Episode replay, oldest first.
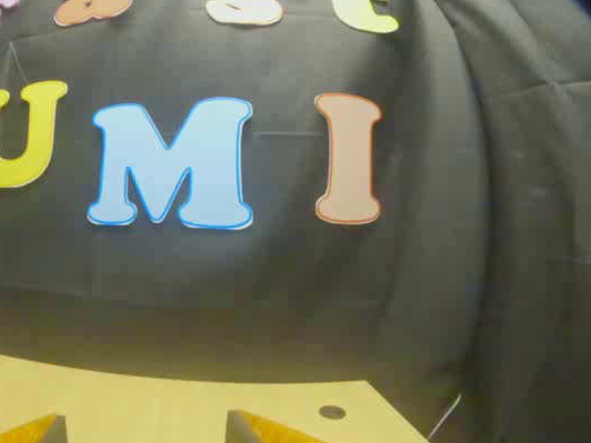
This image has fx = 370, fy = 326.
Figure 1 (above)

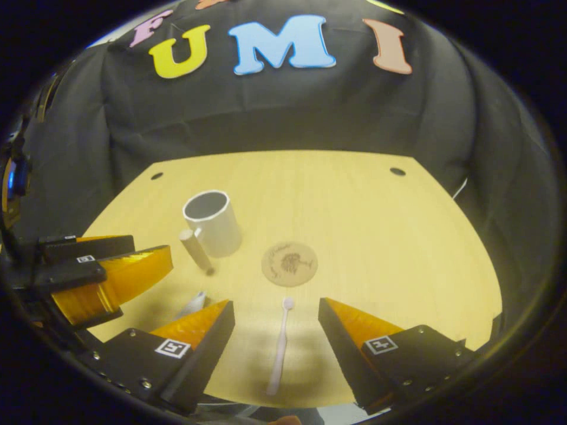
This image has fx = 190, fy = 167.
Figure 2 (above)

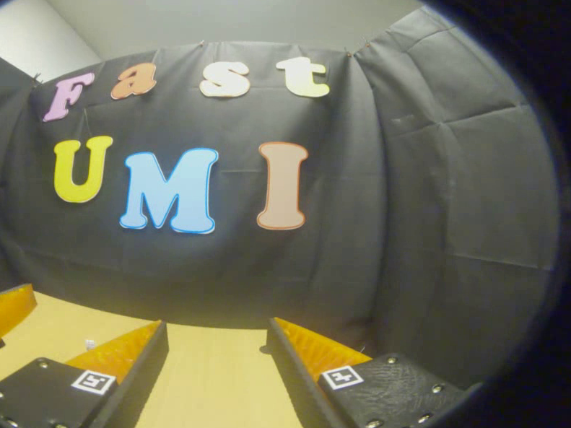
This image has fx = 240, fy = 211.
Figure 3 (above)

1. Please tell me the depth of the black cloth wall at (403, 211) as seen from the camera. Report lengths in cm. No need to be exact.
64 centimeters
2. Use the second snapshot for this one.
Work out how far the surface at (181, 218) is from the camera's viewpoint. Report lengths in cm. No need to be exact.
36 centimeters
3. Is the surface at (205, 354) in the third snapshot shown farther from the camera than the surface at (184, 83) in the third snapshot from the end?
no
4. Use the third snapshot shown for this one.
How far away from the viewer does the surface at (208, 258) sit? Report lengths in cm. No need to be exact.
68 centimeters
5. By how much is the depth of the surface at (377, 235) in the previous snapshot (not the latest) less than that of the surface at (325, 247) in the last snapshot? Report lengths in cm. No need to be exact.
45 centimeters
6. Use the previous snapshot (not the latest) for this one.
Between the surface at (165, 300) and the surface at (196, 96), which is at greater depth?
the surface at (196, 96)
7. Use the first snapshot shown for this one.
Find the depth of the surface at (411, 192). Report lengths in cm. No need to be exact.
76 centimeters
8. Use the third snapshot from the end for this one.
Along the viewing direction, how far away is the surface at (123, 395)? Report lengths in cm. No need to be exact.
48 centimeters
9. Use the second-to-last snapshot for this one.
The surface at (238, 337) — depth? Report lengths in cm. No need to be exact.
18 centimeters
